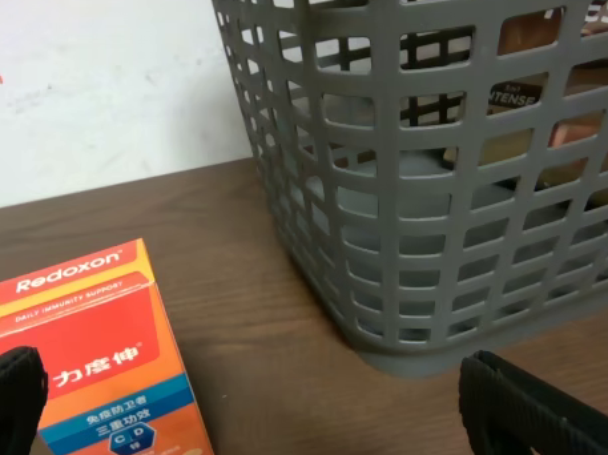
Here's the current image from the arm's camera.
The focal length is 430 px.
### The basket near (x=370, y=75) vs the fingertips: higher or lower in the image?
higher

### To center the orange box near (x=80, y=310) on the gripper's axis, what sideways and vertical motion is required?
2.6 inches left and 1.3 inches down

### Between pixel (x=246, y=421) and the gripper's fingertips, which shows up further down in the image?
pixel (x=246, y=421)

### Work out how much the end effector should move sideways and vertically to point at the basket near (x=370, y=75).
1.7 inches right and 2.0 inches up

